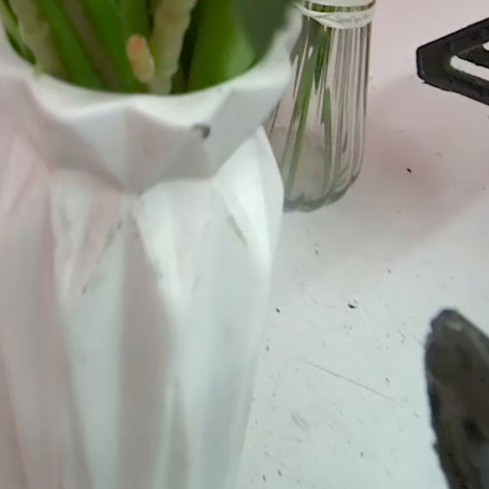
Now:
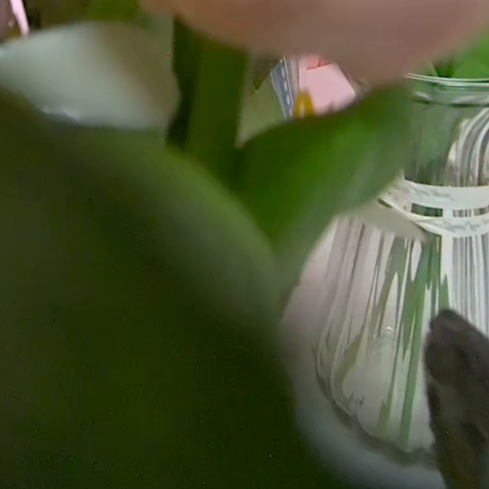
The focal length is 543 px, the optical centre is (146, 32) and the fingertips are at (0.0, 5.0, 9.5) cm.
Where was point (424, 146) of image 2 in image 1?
out of view
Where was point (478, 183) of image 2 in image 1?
out of view
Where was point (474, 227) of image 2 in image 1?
[357, 20]
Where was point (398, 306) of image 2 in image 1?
[292, 91]
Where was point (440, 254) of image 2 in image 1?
[330, 46]
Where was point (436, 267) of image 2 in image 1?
[326, 58]
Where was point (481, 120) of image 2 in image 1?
out of view
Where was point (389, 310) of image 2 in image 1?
[284, 96]
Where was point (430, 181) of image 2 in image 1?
out of view
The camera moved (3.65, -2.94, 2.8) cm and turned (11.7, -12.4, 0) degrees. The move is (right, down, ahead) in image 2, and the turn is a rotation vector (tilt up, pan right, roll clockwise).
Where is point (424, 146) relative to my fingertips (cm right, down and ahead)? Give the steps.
Same point in image 1: out of view, so can't triangulate
Depth: about 24.9 cm
Right of the camera: about 12.8 cm
Down from the camera: about 4.9 cm
Offset = (right, down, depth) - fingertips = (12.8, 4.9, 24.9) - (0.0, 5.0, 9.5) = (12.8, -0.1, 15.4) cm
Between the fingers? no
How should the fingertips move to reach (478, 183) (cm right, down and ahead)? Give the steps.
Same point in image 1: out of view, so can't triangulate
Depth: about 25.3 cm
Right of the camera: about 15.5 cm
Down from the camera: about 6.6 cm
Offset = (right, down, depth) - fingertips = (15.5, 6.6, 25.3) - (0.0, 5.0, 9.5) = (15.5, 1.6, 15.8) cm
Between the fingers? no
